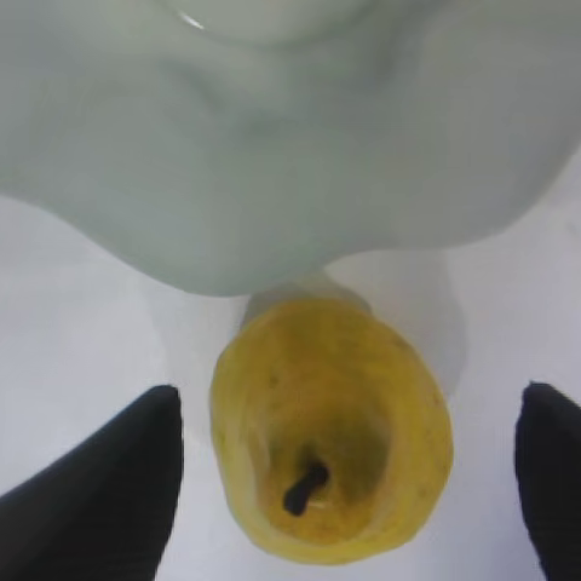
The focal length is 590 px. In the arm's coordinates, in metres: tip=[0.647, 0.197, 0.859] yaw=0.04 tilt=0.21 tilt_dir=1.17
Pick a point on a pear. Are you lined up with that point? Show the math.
Pear: at (329, 448)
Where the gripper would land: (342, 394)
Gap right in the image ≈ -0.004 m
Gap up in the image ≈ -0.008 m
Image right, in the arm's axes = (cos(yaw), sin(yaw)) = (cos(0.04), sin(0.04)) = (0.999, 0.040)
Image up, in the arm's axes = (-sin(yaw), cos(yaw)) = (-0.040, 0.999)
Move = gap right × image right + gap up × image up = -0.004 × (0.999, 0.040) + (-0.008) × (-0.040, 0.999) = (-0.004, -0.008) m
New position = tip + move = (0.647, 0.197) + (-0.004, -0.008) = (0.643, 0.189) m
Length of the move = √((-0.004)² + (-0.008)²) = 0.009 m
Lined up (within 0.02 m)? 0.009 < 0.02, so yes
